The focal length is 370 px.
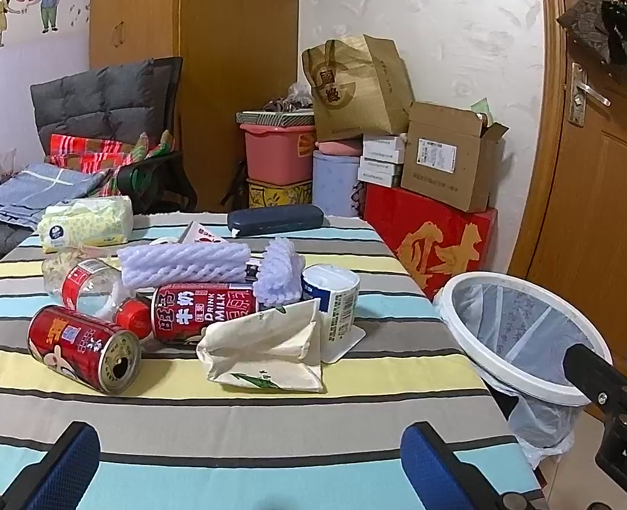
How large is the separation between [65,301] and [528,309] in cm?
55.9

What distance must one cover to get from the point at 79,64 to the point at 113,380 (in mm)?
1733

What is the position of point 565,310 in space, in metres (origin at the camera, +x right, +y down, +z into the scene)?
(0.351, 0.056, 0.410)

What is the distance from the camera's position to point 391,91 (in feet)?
3.097

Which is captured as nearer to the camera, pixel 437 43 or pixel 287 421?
pixel 287 421

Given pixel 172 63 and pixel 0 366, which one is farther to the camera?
pixel 172 63

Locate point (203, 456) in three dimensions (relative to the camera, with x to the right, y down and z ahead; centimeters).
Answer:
(-6.2, 11.7, 18.2)

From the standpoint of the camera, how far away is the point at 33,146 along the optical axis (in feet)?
3.756

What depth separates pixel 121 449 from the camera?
17.4 cm

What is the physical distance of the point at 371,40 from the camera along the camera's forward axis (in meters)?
0.893

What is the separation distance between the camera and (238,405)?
0.737 ft

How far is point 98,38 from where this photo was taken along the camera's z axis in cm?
117.3

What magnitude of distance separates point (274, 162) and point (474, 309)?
2.807ft

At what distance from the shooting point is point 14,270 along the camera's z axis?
1.201 feet

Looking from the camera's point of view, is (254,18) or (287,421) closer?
(287,421)

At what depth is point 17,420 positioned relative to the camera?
0.558ft

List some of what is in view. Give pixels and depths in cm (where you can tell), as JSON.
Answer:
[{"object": "red milk can", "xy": [203, 313], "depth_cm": 25.7}, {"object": "clear bottle", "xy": [85, 283]}, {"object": "dark case", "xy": [274, 219], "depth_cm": 52.0}, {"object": "white cup", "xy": [334, 301], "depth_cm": 27.0}, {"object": "crumpled beige paper bag", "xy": [266, 348], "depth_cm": 24.6}, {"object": "striped table", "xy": [197, 437], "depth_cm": 19.5}]

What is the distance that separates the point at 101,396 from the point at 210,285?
4.72 inches
